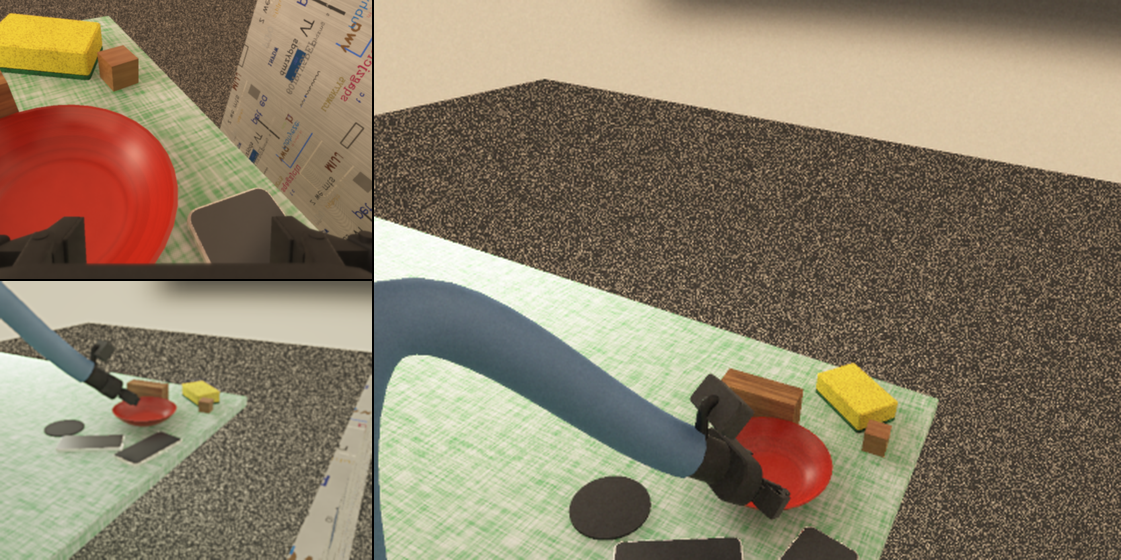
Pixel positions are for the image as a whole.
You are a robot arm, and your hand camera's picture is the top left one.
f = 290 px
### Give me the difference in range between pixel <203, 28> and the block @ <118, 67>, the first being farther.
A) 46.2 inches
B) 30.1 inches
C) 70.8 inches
C) 70.8 inches

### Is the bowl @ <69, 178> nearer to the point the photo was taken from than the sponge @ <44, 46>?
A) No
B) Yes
B) Yes

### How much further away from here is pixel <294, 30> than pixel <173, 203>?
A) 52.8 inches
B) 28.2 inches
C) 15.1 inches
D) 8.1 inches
C) 15.1 inches

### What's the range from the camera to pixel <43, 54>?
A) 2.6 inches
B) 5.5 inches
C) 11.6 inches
C) 11.6 inches

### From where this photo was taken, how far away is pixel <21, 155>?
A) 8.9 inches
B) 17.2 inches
A) 8.9 inches

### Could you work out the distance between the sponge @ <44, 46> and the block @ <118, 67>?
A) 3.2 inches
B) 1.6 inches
A) 3.2 inches

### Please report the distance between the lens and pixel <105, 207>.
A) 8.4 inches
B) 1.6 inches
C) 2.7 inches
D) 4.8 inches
A) 8.4 inches

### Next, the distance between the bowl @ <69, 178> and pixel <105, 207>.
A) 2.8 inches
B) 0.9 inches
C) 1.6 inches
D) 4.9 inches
C) 1.6 inches

